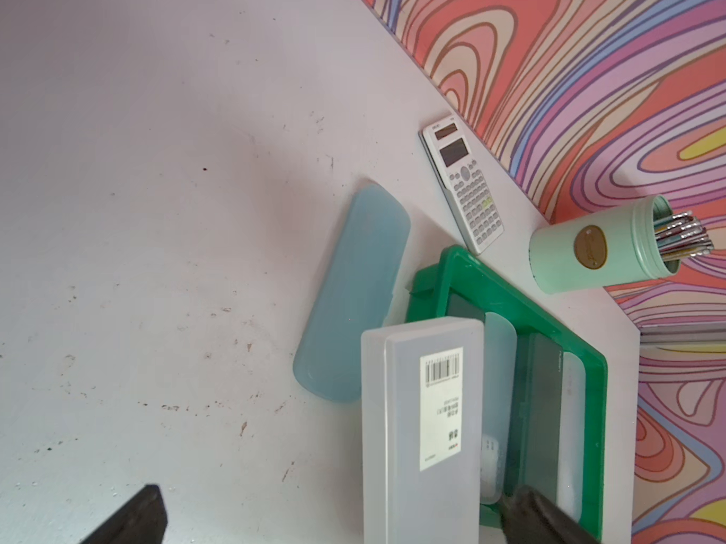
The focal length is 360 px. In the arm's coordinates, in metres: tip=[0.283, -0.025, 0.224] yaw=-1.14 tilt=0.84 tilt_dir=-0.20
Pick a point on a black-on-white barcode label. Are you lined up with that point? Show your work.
Black-on-white barcode label: at (442, 404)
Going straight down, the gripper lands at: (180, 420)
Gap right in the picture ≈ 0.110 m
Gap up in the picture ≈ 0.016 m
Picture right, in the arm's axes = (cos(yaw), sin(yaw)) = (cos(-1.14), sin(-1.14)) = (0.418, -0.909)
Picture up, in the arm's axes = (-sin(yaw), cos(yaw)) = (0.909, 0.418)
Move = gap right × picture right + gap up × picture up = 0.110 × (0.418, -0.909) + 0.016 × (0.909, 0.418) = (0.061, -0.093) m
Goal = tip + move = (0.283, -0.025) + (0.061, -0.093) = (0.344, -0.118) m
Length of the move = √(0.061² + (-0.093)²) = 0.111 m
Lined up (within 0.02 m)? 0.111 ≥ 0.02, so no
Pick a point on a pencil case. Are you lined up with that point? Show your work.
Pencil case: at (398, 514)
Going straight down, the gripper lands at: (180, 420)
Gap right in the picture ≈ 0.084 m
Gap up in the picture ≈ -0.037 m
Picture right, in the arm's axes = (cos(yaw), sin(yaw)) = (cos(-1.14), sin(-1.14)) = (0.418, -0.909)
Picture up, in the arm's axes = (-sin(yaw), cos(yaw)) = (0.909, 0.418)
Move = gap right × picture right + gap up × picture up = 0.084 × (0.418, -0.909) + (-0.037) × (0.909, 0.418) = (0.001, -0.092) m
Goal = tip + move = (0.283, -0.025) + (0.001, -0.092) = (0.284, -0.117) m
Length of the move = √(0.001² + (-0.092)²) = 0.092 m
Lined up (within 0.02 m)? 0.092 ≥ 0.02, so no
